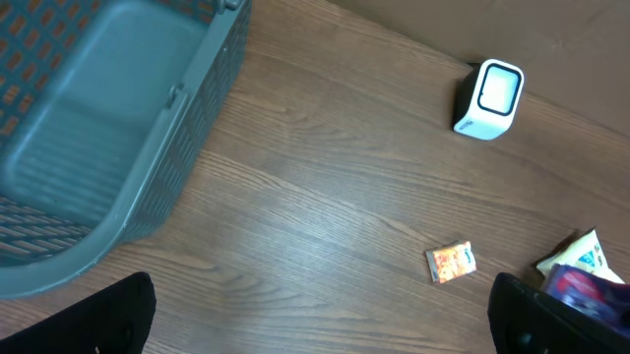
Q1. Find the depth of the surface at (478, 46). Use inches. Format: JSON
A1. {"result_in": 24.3}

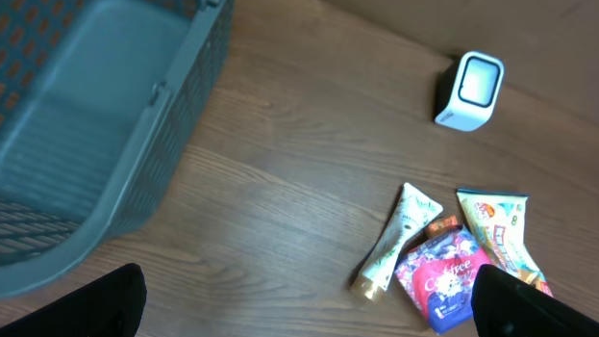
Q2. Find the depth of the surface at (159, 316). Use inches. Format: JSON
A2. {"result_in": 17.7}

